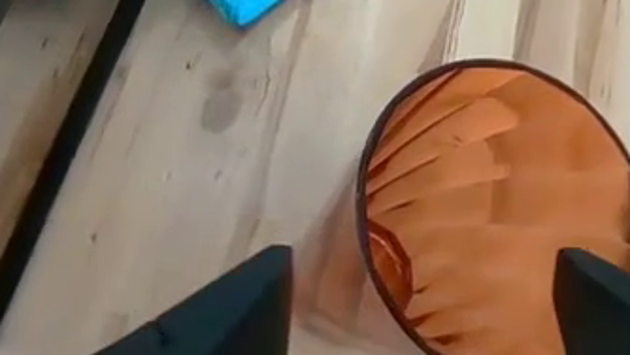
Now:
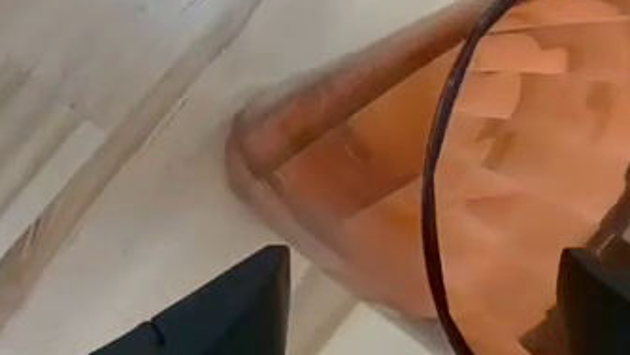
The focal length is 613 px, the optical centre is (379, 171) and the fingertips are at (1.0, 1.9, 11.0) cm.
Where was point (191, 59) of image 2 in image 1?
[236, 245]
